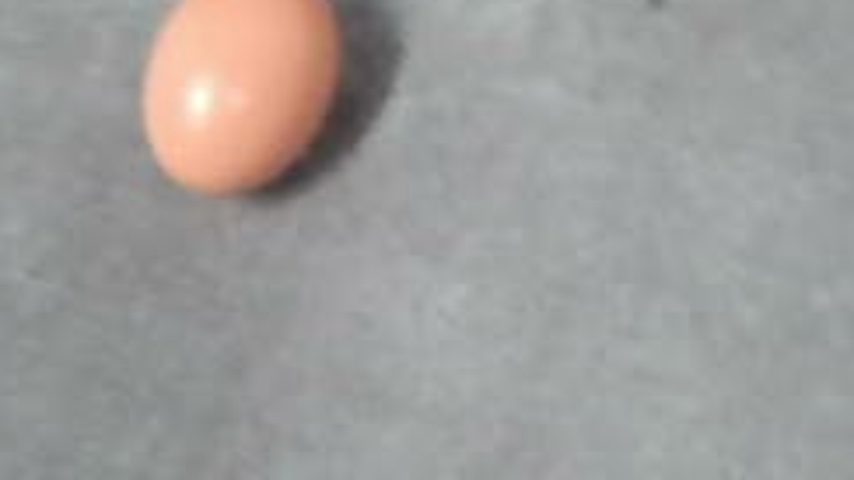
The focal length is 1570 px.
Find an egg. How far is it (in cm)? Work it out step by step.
Pixel: (246, 61)
Edge pixels: (156, 49), (332, 108)
Apparent size = sqrt((332 - 156)^2 + (108 - 49)^2) = 186 px
Physical size: about 4.3 cm
Distance from the camera = focal length * physical size / apparent size = 1570 * 4.3 / 186 = 36.3 cm
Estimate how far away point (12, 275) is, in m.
0.392
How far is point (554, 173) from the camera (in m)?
0.357
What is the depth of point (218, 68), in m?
0.353
